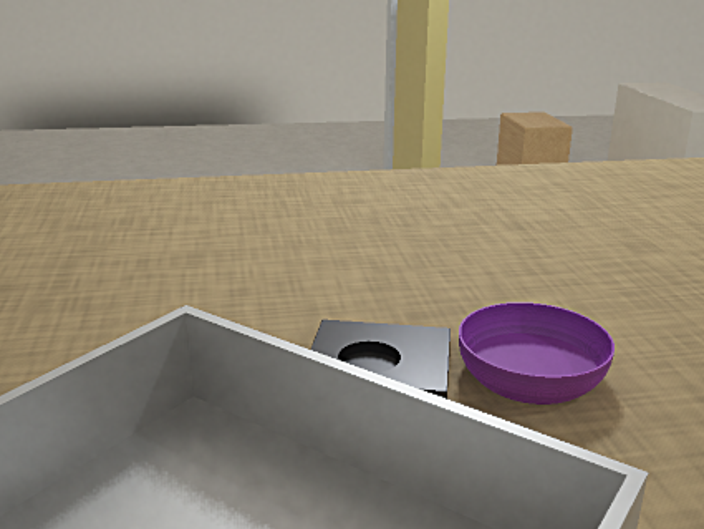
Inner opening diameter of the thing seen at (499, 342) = 8.3 centimetres
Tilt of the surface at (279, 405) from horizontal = 90 degrees
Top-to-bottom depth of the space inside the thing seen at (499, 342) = 1.8 centimetres
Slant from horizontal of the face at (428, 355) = 0 degrees
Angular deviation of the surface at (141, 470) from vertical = 90 degrees
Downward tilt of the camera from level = 23 degrees
